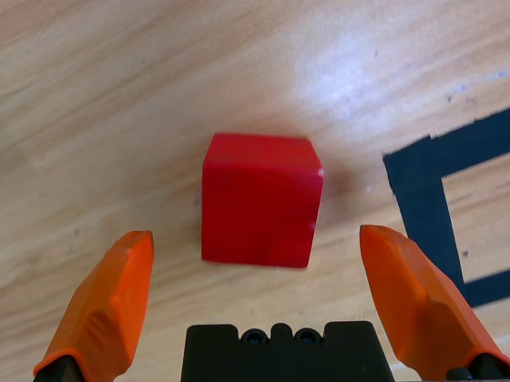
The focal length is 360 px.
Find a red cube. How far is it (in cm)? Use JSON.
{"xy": [260, 199], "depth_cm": 12.1}
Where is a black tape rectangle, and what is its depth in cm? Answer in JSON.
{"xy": [431, 206], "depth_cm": 16.2}
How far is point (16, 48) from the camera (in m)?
0.140
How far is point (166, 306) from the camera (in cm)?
20.1
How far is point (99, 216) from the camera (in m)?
0.175
